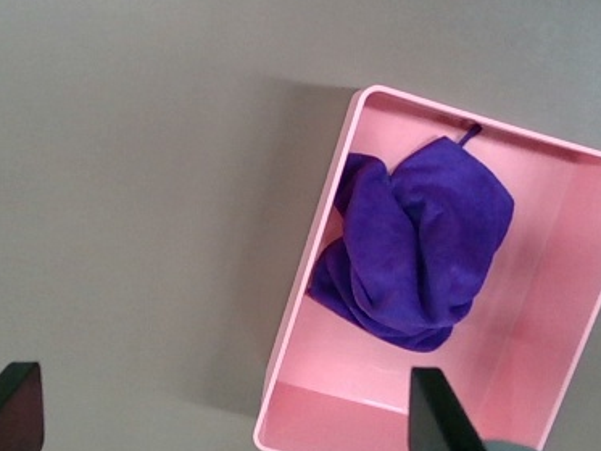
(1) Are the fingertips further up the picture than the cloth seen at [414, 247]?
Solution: No
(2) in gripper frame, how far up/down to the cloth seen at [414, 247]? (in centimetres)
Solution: Down by 7.1 cm
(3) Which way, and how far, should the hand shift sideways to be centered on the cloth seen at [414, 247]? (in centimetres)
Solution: Right by 14.1 cm
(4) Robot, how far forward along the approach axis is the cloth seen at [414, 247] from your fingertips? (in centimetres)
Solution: 38.8 cm
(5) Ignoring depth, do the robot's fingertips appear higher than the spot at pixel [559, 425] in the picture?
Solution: Yes
